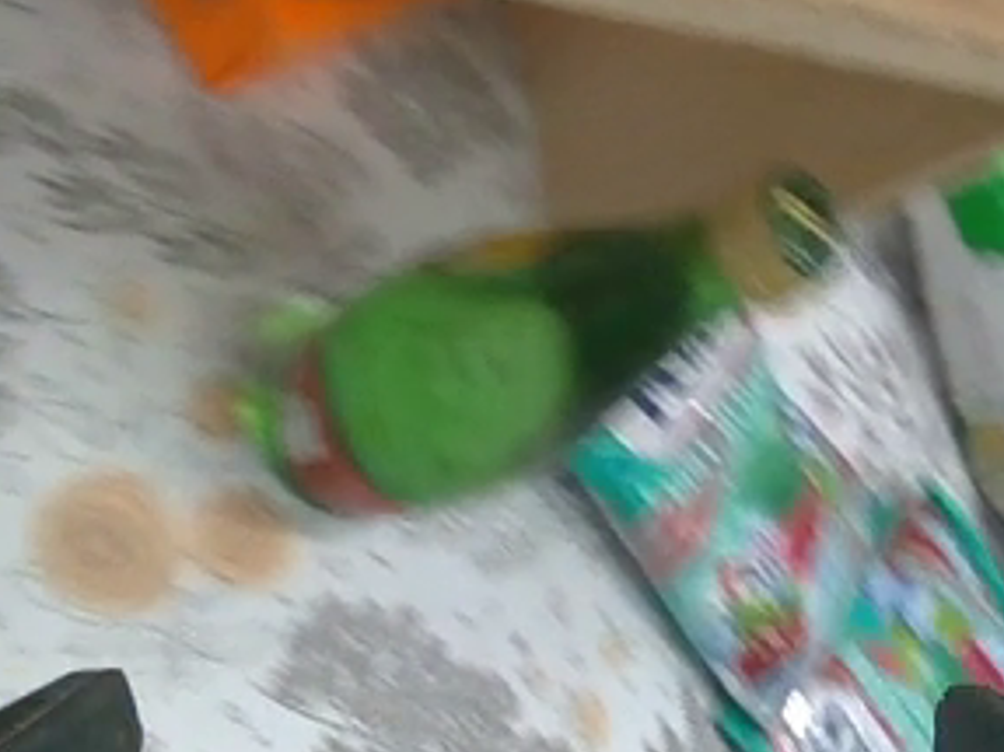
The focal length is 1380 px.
Order the green bottle at pixel (456, 372) and the teal candy bag at pixel (844, 739) by distance to the camera: which is closest?

green bottle

How wide does the hand have to open to take the green bottle at pixel (456, 372) in mm? Number only.

50

The teal candy bag at pixel (844, 739) is how far from the green bottle at pixel (456, 372) in mm? Number only.

263

